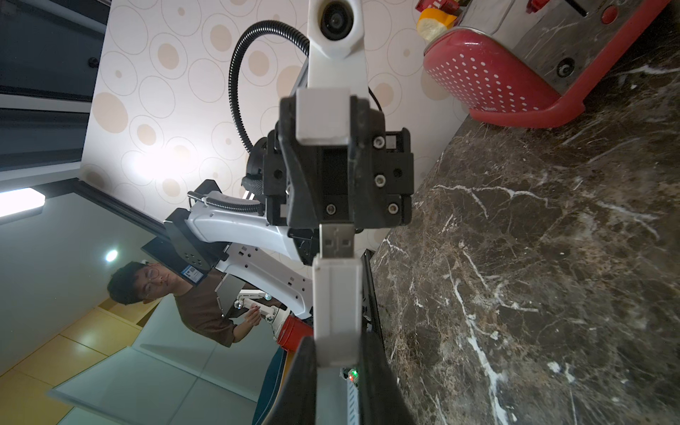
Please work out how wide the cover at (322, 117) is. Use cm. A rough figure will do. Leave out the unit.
2
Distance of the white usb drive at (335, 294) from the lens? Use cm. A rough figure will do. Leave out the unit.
9
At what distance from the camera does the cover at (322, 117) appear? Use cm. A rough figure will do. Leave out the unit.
8
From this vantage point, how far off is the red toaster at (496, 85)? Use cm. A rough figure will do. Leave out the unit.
33
